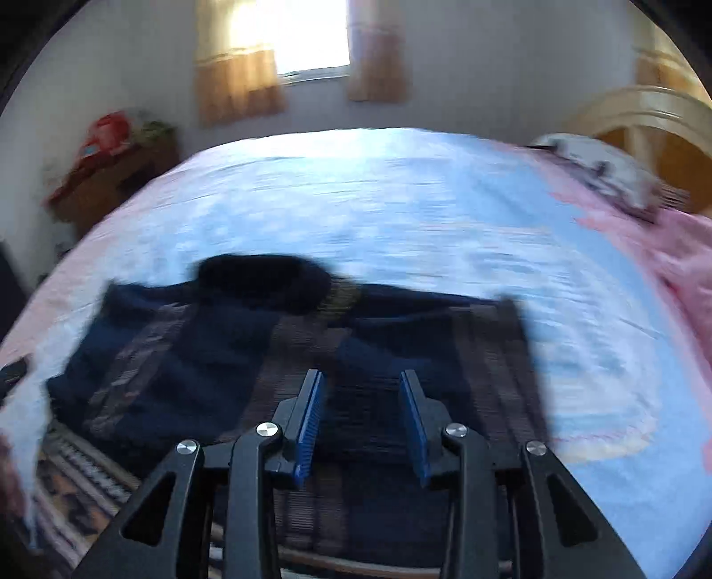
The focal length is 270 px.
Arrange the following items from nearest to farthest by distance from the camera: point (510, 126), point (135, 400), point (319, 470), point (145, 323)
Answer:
point (319, 470) → point (135, 400) → point (145, 323) → point (510, 126)

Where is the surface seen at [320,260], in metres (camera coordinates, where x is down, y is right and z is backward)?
(-0.051, -0.039, -0.292)

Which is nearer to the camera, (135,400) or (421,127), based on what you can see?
(135,400)

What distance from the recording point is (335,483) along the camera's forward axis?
0.129 m

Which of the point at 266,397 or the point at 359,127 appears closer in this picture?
the point at 266,397

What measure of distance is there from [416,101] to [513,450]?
2.005 metres

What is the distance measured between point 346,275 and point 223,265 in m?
0.120

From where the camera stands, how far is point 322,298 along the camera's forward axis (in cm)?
20.4

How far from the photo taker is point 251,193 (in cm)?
46.0

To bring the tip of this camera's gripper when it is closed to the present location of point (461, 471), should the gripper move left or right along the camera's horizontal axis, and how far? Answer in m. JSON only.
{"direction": "right", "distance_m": 0.027}

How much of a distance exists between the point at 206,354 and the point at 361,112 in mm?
1911

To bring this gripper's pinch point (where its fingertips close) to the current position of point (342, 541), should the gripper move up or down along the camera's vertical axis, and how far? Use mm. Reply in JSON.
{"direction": "down", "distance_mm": 86}

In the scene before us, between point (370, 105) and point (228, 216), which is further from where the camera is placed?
point (370, 105)

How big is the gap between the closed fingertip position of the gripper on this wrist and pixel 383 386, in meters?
0.045

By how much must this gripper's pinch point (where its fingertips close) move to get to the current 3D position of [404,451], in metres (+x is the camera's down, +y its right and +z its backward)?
(0.045, 0.026, -0.010)

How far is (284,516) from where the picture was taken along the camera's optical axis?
0.115 meters

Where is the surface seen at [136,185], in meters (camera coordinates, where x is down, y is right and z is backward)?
(-0.939, -1.685, -1.435)

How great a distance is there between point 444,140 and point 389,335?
0.884m

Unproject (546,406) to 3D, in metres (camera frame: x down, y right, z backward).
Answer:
(0.073, 0.140, -0.158)

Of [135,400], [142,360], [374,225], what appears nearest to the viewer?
[135,400]

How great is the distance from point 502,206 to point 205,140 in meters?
2.271

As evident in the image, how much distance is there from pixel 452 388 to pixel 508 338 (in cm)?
6.0

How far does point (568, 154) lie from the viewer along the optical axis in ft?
2.071

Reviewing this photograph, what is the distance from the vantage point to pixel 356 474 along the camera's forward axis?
13.2cm

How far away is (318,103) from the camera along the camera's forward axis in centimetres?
149.0

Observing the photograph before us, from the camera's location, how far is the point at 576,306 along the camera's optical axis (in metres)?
0.225

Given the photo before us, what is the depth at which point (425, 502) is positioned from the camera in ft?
0.384
